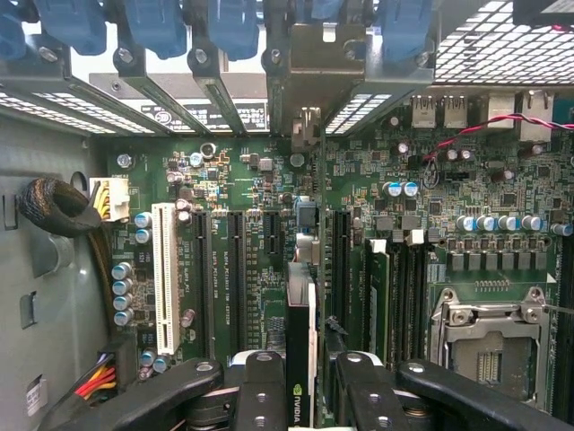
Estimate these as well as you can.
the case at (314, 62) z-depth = 93 millimetres.
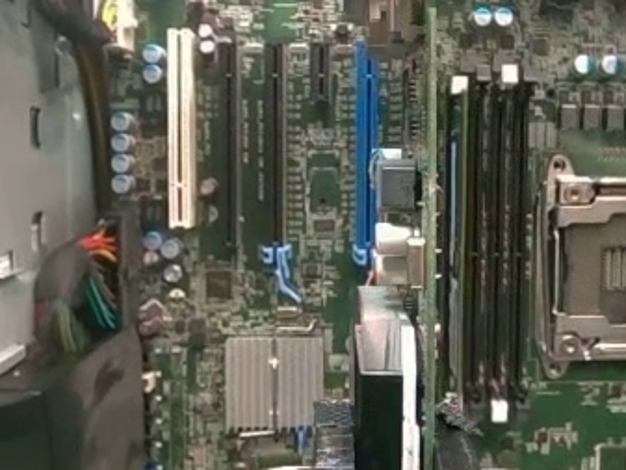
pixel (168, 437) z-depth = 345 millimetres.
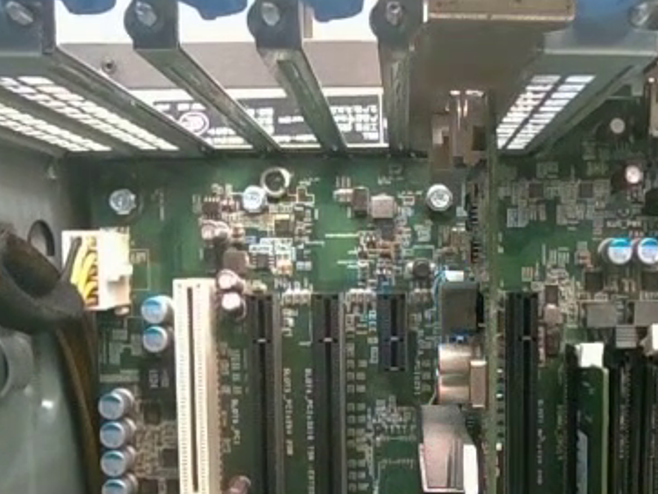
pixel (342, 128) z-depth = 212 millimetres.
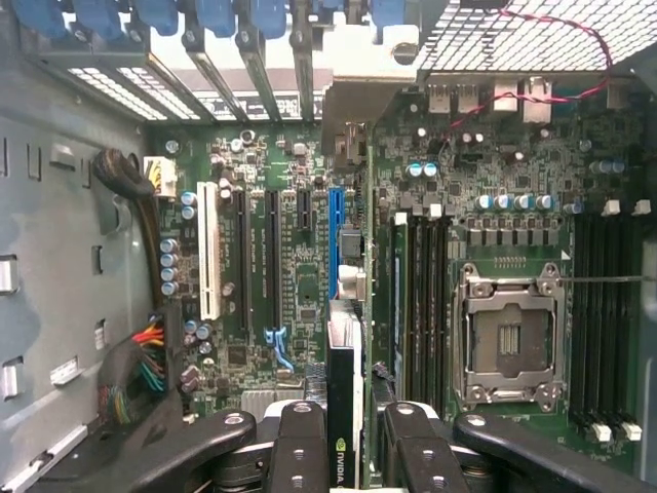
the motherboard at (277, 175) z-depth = 262 millimetres.
